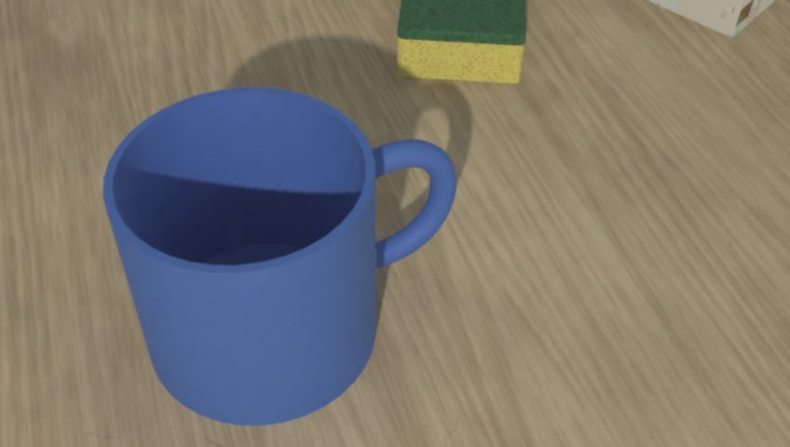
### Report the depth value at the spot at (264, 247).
The depth is 38.6 cm.

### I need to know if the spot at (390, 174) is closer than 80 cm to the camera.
Yep

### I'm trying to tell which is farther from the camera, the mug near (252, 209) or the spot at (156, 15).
It's the spot at (156, 15).

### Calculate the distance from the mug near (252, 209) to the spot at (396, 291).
That's roughly 6.5 cm.

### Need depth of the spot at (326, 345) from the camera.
The spot at (326, 345) sits about 31.5 cm away.

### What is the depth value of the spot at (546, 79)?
47.1 cm from the camera.

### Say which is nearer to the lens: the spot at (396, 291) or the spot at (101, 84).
The closer one is the spot at (396, 291).

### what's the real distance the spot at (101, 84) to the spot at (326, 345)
roughly 22.1 cm

